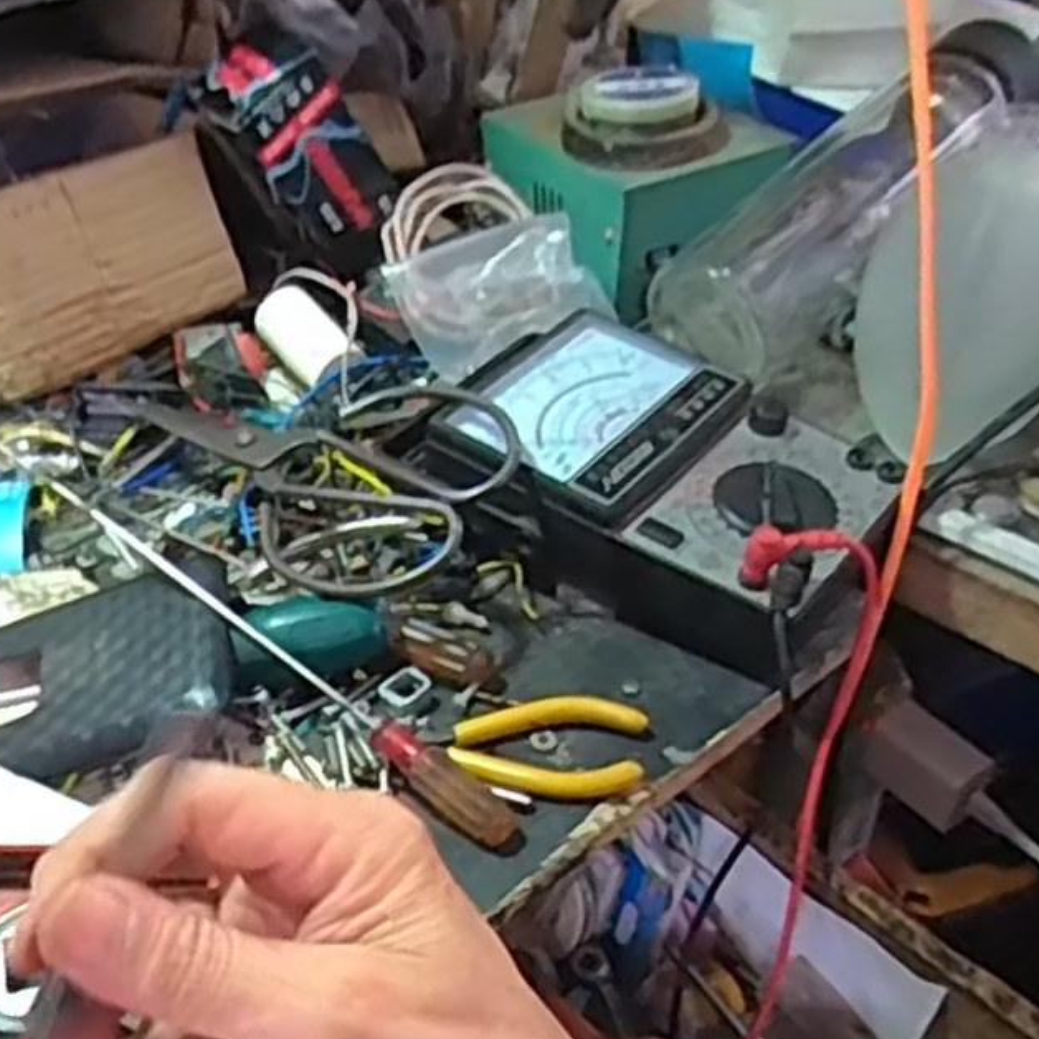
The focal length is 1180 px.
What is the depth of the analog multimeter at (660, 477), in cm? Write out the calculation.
Edge pixels: (479, 376), (850, 592)
True size ~ 17.1 cm
Size in pixels = sqrt((850 - 479)**2 + (592 - 376)**2) = 429 px
Depth = focal length * true size / size in pixels = 1180 * 17.1 / 429 = 47.0 cm
